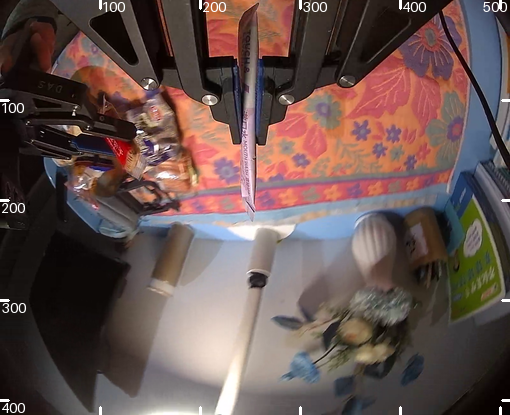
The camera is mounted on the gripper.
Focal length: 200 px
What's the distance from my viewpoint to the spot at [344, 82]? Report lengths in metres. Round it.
0.06

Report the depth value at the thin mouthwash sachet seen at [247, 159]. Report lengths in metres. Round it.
0.11

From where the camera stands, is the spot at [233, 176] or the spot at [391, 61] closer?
spot at [391, 61]

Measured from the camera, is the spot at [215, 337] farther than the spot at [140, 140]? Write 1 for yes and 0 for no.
1

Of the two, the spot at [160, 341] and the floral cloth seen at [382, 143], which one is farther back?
spot at [160, 341]

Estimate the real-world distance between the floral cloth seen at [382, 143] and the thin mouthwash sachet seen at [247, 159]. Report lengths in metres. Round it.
0.22

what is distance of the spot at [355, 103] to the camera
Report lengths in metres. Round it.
0.20

